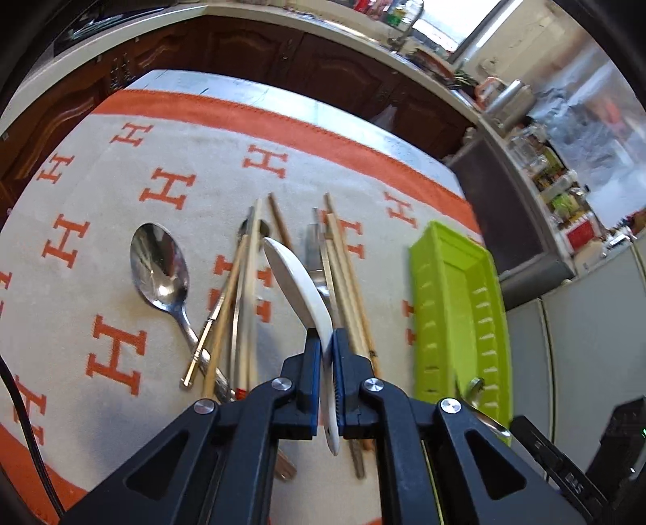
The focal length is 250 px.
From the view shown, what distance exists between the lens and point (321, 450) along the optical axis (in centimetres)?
14.8

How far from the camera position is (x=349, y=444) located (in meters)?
0.158

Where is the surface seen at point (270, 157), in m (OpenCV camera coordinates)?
(-0.056, -0.130, 0.250)

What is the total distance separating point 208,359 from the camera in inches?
5.59

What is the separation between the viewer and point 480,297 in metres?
0.268

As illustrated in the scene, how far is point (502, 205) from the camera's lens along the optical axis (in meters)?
0.615

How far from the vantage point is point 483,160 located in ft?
2.289

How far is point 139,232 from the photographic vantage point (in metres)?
0.137

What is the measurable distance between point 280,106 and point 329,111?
9.3 centimetres

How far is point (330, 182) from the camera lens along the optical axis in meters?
0.269

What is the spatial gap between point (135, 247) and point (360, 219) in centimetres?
21.6

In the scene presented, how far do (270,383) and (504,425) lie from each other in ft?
0.863

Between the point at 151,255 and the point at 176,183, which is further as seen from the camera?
the point at 176,183

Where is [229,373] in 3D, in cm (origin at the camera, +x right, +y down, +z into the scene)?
(-6.2, 6.7, 14.9)

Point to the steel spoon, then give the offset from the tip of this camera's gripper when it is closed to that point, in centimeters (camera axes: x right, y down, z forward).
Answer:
[161, 271], offset (-10.5, -3.7, 0.9)

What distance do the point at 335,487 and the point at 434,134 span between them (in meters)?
1.092

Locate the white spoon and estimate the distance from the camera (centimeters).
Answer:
[300,283], 11.7 centimeters

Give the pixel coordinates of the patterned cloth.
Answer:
(101,242)

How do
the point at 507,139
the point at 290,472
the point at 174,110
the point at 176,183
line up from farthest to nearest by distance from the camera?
1. the point at 507,139
2. the point at 174,110
3. the point at 176,183
4. the point at 290,472

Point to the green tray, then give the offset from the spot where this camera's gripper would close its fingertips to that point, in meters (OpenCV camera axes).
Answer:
[456,307], offset (0.163, 0.005, 0.136)

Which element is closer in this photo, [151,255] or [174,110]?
[151,255]
